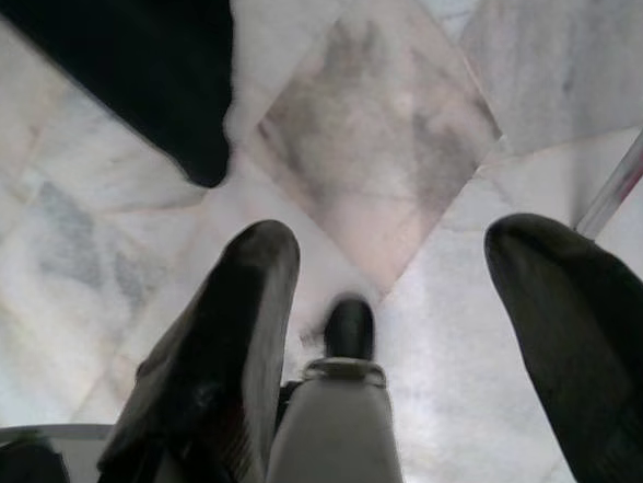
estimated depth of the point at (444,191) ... 637 millimetres.
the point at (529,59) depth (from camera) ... 641 millimetres.
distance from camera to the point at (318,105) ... 671 millimetres.
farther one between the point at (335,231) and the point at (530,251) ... The point at (335,231).
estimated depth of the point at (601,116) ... 622 millimetres.
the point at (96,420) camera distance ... 670 millimetres.
